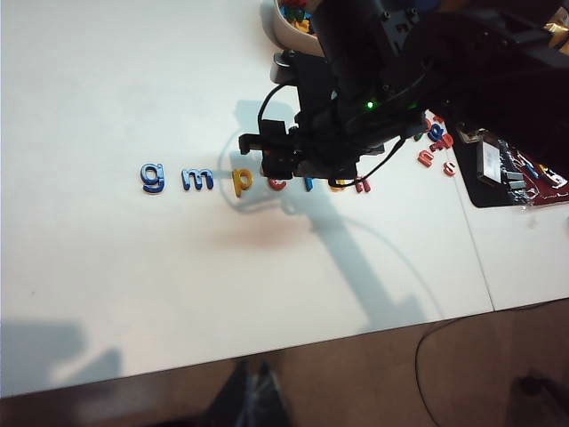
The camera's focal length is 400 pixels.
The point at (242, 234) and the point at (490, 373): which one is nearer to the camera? It looks like the point at (242, 234) is nearer.
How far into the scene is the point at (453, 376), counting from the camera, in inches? Estimated at 54.5 in.
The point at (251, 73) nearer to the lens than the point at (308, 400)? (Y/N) Y.
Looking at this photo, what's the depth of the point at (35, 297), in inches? Maybe 14.1 in.
